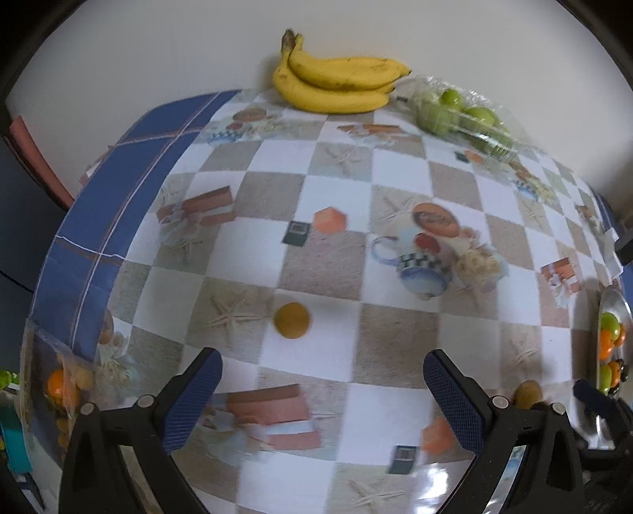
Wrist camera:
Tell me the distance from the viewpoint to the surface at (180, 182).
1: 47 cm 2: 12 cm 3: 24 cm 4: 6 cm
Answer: 3: 24 cm
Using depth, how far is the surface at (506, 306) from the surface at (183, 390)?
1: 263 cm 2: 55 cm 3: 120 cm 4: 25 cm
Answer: 4: 25 cm
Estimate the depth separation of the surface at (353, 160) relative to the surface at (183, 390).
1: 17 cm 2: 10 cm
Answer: 1: 17 cm
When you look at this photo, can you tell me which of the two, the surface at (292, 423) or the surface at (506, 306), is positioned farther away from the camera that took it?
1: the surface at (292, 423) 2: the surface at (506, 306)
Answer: 2: the surface at (506, 306)
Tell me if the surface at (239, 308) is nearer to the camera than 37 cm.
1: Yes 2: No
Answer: 1: Yes
